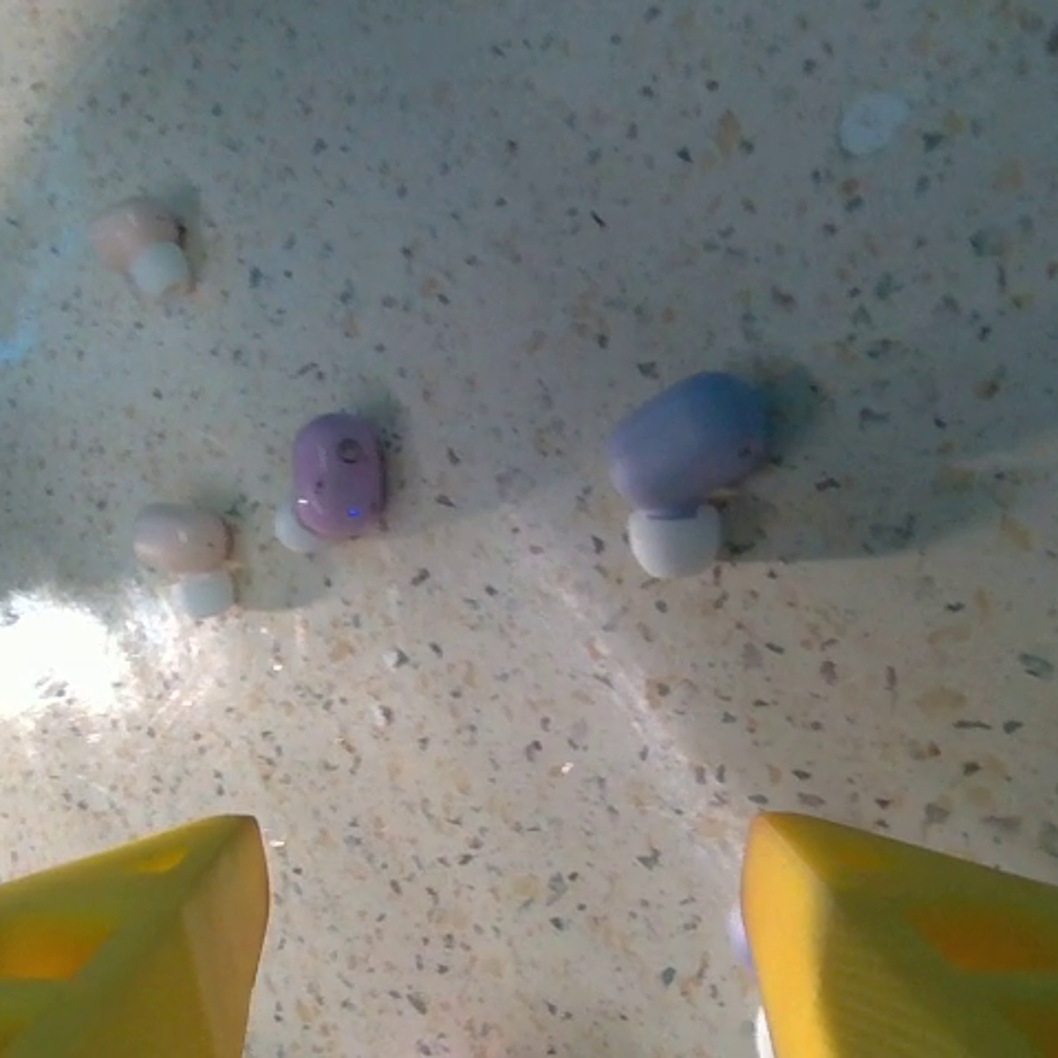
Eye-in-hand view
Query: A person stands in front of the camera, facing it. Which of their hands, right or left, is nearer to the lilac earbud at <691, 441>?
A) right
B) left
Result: B
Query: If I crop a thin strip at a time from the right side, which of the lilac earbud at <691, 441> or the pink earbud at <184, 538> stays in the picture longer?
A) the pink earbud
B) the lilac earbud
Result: A
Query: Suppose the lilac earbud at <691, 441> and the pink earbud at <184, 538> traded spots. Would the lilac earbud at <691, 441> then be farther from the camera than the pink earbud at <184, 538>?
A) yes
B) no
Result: A
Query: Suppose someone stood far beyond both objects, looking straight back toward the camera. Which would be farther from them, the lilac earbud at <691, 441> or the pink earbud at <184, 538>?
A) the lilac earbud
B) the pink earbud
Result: A
